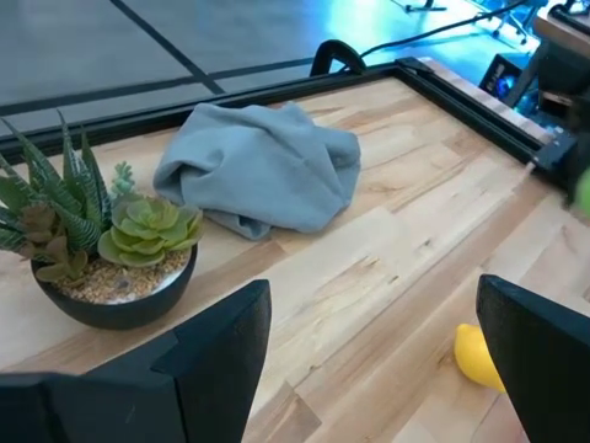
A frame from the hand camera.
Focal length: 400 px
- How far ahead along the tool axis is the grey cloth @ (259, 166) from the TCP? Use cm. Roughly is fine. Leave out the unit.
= 29
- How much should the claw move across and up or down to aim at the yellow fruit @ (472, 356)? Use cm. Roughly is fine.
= right 10; down 16
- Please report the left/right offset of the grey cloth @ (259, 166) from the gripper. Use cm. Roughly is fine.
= left 8
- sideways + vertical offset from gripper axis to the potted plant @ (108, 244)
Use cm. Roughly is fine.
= left 16; down 4
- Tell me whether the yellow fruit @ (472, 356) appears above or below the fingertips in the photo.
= below
